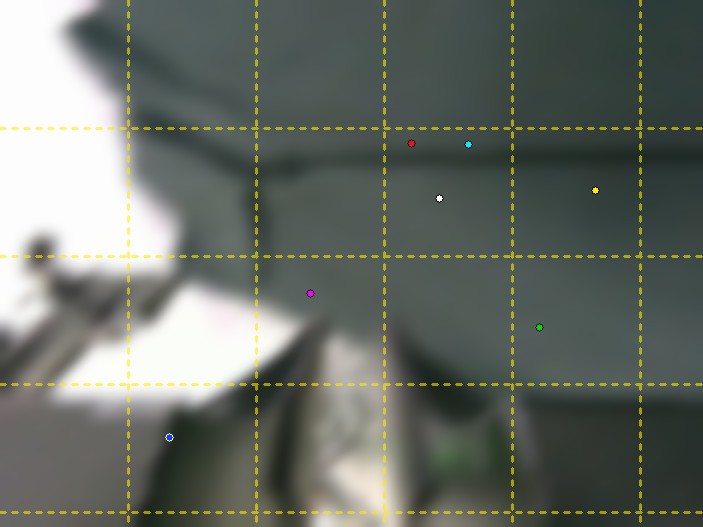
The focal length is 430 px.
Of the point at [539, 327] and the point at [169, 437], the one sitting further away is the point at [539, 327].
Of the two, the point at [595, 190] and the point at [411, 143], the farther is the point at [411, 143].
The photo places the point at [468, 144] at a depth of 0.161 meters.
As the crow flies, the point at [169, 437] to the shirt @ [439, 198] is 0.165 meters.
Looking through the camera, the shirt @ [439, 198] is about 0.184 meters away.
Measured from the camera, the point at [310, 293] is 0.326 meters away.
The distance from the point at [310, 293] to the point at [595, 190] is 0.226 meters.
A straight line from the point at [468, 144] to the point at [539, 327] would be 0.080 meters long.
